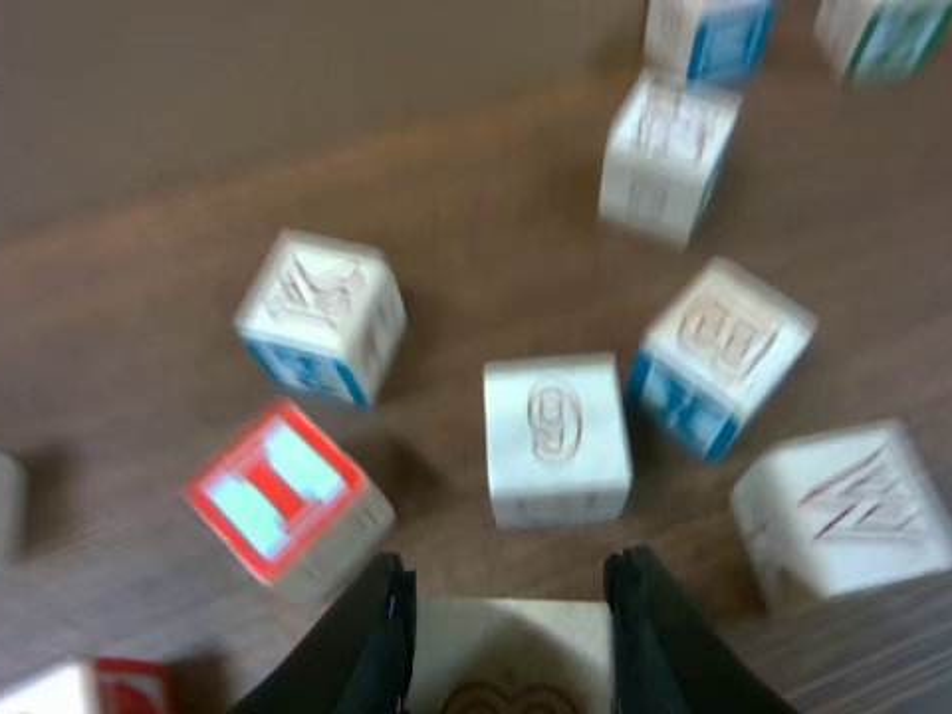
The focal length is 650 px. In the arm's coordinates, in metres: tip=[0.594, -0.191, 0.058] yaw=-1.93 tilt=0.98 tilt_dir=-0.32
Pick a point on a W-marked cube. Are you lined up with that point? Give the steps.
W-marked cube: pixel (843, 524)
Spot straight below the gripper: (509, 596)
Error right in the image: about 0.066 m
Error up in the image: about 0.018 m
Image right, in the arm's axes = (cos(yaw), sin(yaw)) = (cos(-1.93), sin(-1.93)) = (-0.352, -0.936)
Image up, in the arm's axes = (-sin(yaw), cos(yaw)) = (0.936, -0.352)
Move = error right * image right + error up * image up = 0.066 * (-0.352, -0.936) + 0.018 * (0.936, -0.352) = (-0.006, -0.068) m
New position = tip + move = (0.594, -0.191) + (-0.006, -0.068) = (0.588, -0.259) m
Distance to move = sqrt((-0.006)^2 + (-0.068)^2) = 0.068 m
Lined up (within 0.02 m)? 0.068 >= 0.02, so no
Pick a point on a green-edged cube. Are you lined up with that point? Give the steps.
Green-edged cube: pixel (879, 36)
Spot straight below the gripper: (509, 596)
Error right in the image: about 0.124 m
Error up in the image: about 0.190 m
Image right, in the arm's axes = (cos(yaw), sin(yaw)) = (cos(-1.93), sin(-1.93)) = (-0.352, -0.936)
Image up, in the arm's axes = (-sin(yaw), cos(yaw)) = (0.936, -0.352)
Move = error right * image right + error up * image up = 0.124 * (-0.352, -0.936) + 0.190 * (0.936, -0.352) = (0.134, -0.183) m
New position = tip + move = (0.594, -0.191) + (0.134, -0.183) = (0.728, -0.374) m
Distance to move = sqrt(0.134^2 + (-0.183)^2) = 0.227 m
Lined up (within 0.02 m)? 0.227 >= 0.02, so no
